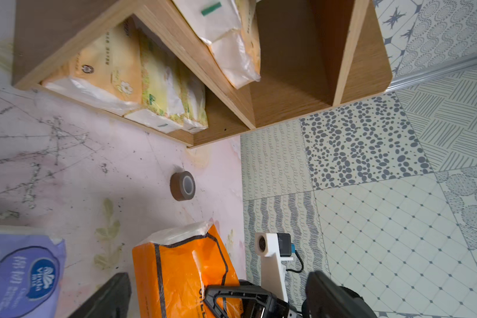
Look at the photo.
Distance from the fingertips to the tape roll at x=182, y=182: 31.1 cm.
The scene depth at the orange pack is 20.2 cm.
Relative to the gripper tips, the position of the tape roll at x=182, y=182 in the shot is higher.
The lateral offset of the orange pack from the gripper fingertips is 4.1 cm to the left.
